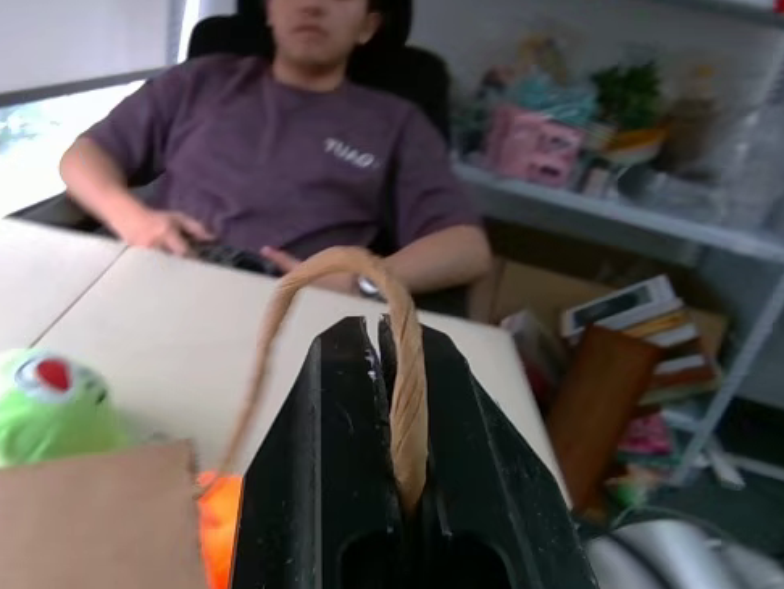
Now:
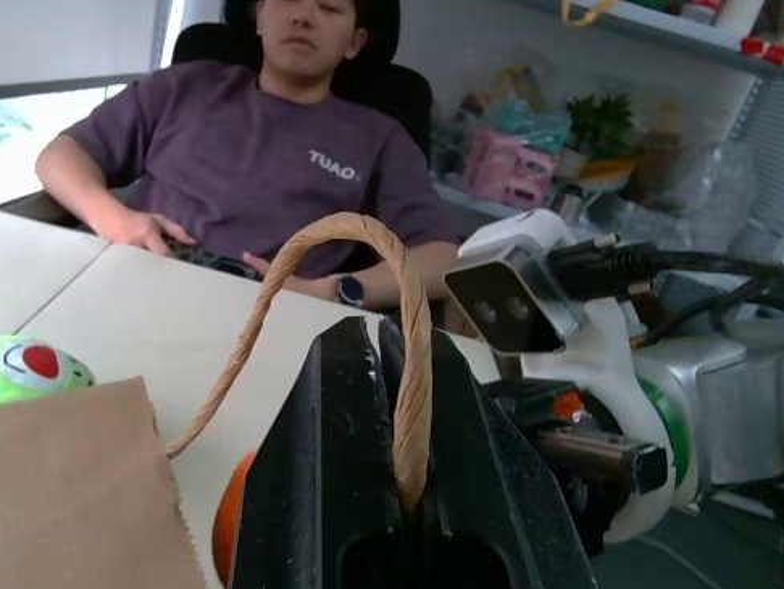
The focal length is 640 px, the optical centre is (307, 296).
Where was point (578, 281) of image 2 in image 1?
moved
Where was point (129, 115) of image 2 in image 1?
[146, 113]
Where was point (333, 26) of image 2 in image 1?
[344, 12]
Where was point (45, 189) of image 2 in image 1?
[67, 191]
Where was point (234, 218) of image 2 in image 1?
[253, 212]
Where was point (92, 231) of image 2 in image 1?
[111, 234]
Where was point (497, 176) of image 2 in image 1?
[521, 153]
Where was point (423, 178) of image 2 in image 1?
[442, 161]
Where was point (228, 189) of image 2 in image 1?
[245, 183]
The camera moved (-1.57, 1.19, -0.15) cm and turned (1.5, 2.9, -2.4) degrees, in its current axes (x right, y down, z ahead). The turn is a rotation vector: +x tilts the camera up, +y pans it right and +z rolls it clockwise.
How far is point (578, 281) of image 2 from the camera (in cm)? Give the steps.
Same point in image 1: it moved, so can't triangulate
Estimated depth ≈ 22.3 cm
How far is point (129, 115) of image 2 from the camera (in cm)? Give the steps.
Same point in image 1: (146, 113)
Lens distortion: small
Corrected for the turn = (146, 113) rotated by (-1.5, -2.9, 2.4) degrees = (120, 121)
Shift in x = 120 - 129 = -9 px, too small to triangulate
Estimated depth ≈ 103.3 cm
